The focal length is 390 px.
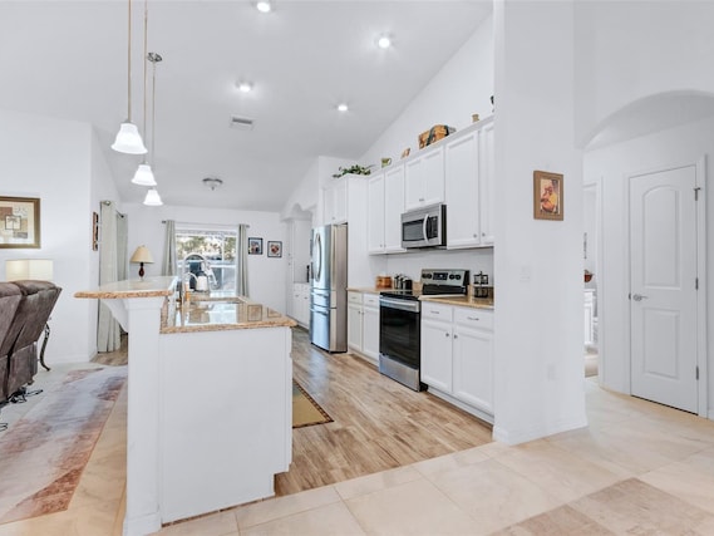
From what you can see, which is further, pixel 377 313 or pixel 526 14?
pixel 377 313

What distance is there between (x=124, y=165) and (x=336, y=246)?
11.5 ft

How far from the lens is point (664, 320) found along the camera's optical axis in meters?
3.21

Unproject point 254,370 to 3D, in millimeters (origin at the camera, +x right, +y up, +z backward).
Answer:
(-509, -511, -1955)

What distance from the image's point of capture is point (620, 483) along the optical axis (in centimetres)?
205

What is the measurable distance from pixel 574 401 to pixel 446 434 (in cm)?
99

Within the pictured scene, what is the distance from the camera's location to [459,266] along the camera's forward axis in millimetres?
4096

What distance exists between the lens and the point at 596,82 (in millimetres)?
2711

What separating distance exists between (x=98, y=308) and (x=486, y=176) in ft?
16.9

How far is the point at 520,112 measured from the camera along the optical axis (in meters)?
2.65

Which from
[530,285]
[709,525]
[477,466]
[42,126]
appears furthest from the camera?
[42,126]

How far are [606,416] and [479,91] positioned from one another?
312 centimetres

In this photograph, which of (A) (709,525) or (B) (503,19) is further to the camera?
(B) (503,19)

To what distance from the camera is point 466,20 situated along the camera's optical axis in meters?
3.71

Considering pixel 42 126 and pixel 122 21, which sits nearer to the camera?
pixel 122 21

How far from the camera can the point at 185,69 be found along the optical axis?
13.4ft

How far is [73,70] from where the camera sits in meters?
3.97

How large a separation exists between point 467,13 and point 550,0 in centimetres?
104

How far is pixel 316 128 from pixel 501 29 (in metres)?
3.08

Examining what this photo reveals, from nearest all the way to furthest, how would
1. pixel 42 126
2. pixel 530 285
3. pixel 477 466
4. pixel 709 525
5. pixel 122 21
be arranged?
pixel 709 525 → pixel 477 466 → pixel 530 285 → pixel 122 21 → pixel 42 126

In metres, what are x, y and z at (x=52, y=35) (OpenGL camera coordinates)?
(-2.69, 2.05, -3.53)

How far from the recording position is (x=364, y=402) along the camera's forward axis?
3369 mm

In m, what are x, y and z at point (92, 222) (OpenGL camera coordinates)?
(-3.24, 0.55, -4.89)
